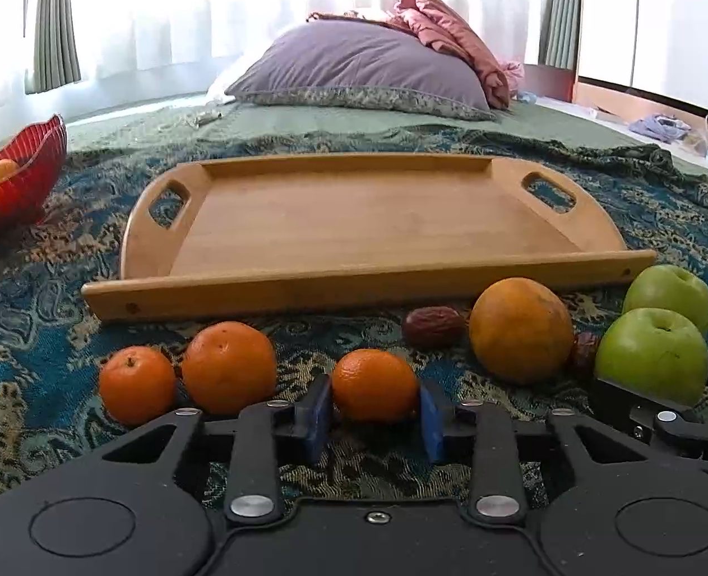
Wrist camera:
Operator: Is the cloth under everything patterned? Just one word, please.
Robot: Yes
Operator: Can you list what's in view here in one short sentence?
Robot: I can see a tray, orange fruits, green apples, brown dried fruits, a red bowl, a purple pillow, some fabric and a black gripper.
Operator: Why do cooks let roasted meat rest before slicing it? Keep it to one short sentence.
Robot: Resting helps the meat hold on to its juices when it's cut.
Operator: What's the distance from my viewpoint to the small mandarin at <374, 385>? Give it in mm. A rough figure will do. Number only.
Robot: 139
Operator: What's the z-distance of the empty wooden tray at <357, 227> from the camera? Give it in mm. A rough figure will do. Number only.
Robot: 310
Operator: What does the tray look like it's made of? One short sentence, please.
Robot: The tray looks like it's made of light-coloured wood or bamboo.
